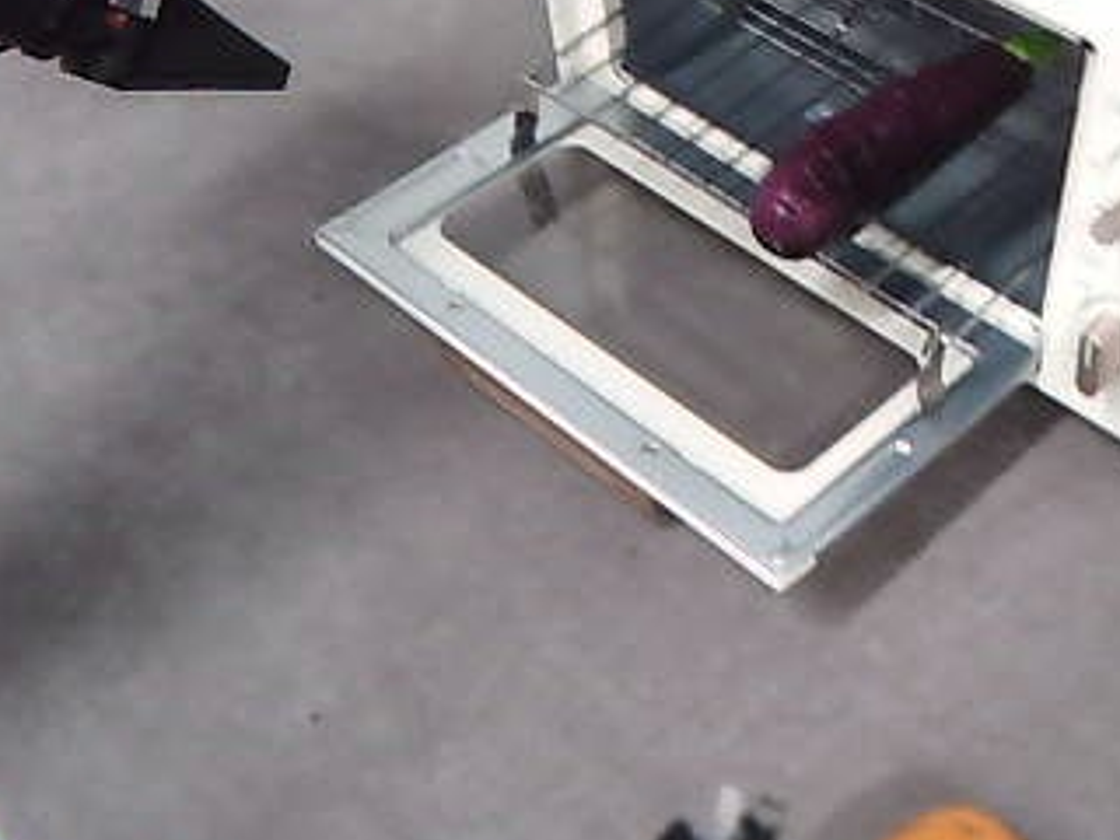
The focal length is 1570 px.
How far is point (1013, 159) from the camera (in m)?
0.73
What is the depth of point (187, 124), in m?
0.82
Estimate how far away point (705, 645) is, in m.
0.63
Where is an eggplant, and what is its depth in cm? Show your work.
Location: (869, 155)
Edges: (874, 93), (930, 173)
Size in the image = √((930 - 874)² + (173 - 93)²) = 98 px
True size ≈ 3.9 cm
Depth = focal length · true size / size in the image = 1570 · 3.9 / 98 = 62.5 cm
